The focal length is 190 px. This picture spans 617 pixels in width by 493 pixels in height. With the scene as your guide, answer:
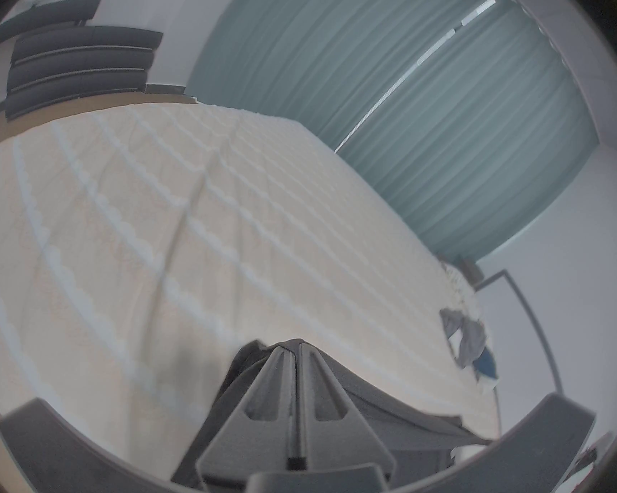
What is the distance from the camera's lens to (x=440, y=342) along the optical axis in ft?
1.547

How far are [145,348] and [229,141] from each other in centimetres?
42.5

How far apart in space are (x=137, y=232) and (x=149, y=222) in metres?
0.019

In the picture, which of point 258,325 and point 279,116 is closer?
point 258,325

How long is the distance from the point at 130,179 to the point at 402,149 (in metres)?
1.549

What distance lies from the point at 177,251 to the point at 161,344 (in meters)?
0.095

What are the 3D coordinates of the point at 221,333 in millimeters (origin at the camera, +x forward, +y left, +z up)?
(154, 81, -81)

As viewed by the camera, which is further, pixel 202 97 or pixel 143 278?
pixel 202 97

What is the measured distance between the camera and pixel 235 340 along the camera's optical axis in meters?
0.157

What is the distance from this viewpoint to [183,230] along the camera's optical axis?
18.6 cm

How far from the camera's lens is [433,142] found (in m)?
1.132

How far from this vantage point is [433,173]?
1.249 meters

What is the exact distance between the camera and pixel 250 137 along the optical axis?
0.461m

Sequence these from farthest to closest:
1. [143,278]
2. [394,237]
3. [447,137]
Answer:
[447,137], [394,237], [143,278]

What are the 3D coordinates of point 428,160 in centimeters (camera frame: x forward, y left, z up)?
(121.3, -90.9, 65.0)

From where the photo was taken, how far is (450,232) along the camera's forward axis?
1.440m

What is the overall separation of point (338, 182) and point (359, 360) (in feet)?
2.039

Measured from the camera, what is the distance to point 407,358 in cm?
31.3

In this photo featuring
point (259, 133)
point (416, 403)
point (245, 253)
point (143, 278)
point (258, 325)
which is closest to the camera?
point (143, 278)

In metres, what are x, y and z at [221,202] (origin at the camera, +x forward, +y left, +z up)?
(0.250, 0.126, 0.064)

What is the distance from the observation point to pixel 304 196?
0.431m

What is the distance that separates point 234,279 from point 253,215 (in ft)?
0.388

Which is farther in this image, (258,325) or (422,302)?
(422,302)
